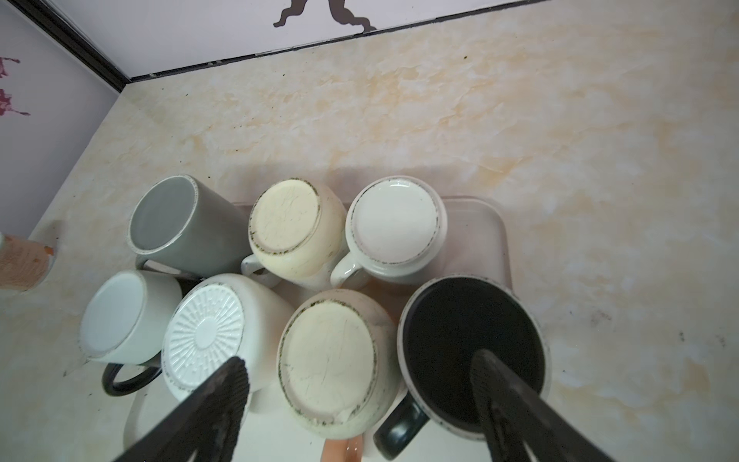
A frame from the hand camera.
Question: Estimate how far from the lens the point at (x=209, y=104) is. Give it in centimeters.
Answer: 49.1 centimeters

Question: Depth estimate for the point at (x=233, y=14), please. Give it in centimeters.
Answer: 49.4 centimeters

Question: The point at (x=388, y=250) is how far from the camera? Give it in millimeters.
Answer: 196 millimeters

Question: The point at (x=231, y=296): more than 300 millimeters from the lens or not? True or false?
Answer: False

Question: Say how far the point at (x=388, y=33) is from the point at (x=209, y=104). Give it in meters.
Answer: 0.349 meters

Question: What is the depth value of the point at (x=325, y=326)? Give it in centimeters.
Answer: 17.4 centimeters

